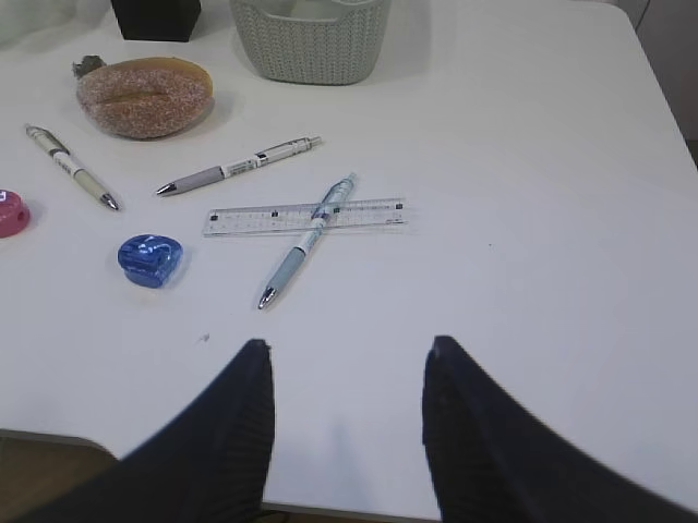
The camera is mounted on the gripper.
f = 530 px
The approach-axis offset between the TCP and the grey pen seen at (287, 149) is 36.5 centimeters.
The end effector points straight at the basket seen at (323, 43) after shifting 1.3 centimeters left and 3.5 centimeters up.
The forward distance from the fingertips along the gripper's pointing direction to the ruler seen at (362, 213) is 29.9 centimeters.
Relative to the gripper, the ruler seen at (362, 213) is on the right.
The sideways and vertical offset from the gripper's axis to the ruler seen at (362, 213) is 1.9 centimeters right and 8.3 centimeters down.
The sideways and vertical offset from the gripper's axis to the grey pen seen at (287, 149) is 4.5 centimeters left and 4.9 centimeters down.
